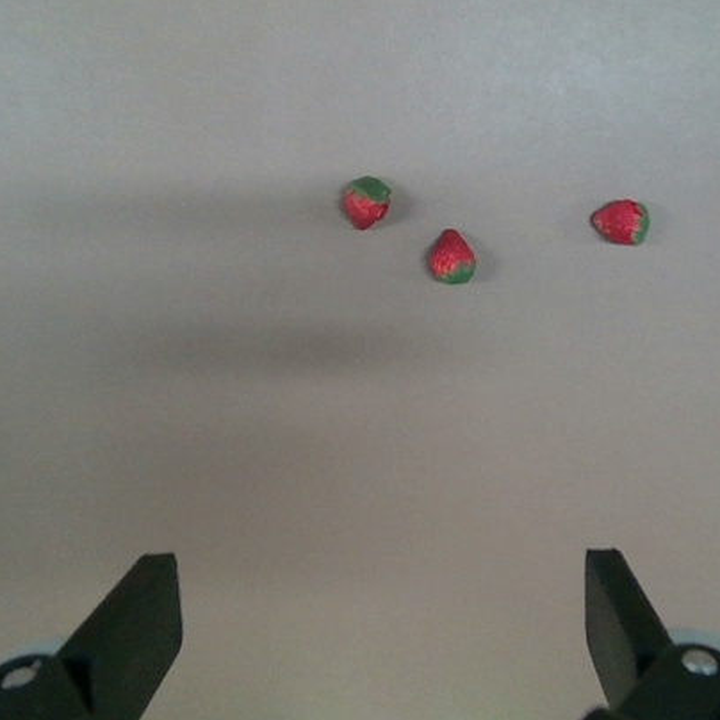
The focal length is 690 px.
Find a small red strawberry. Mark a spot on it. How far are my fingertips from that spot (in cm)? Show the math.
Where the fingertips would meet: pixel (383, 562), depth ≈ 16.4 cm
Small red strawberry: pixel (366, 196), depth ≈ 46.3 cm
Forward = object depth − fingertip depth = 46.3 − 16.4 = 29.9 cm
Right of the fingertips ≈ -3.1 cm
Down from the fingertips ≈ -13.6 cm
Distance = √(forward² + right² + down²) = √(29.9² + (-3.1)² + (-13.6)²) = 33.0 cm
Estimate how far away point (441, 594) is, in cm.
57.3
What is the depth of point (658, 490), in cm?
54.2
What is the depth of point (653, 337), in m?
0.509
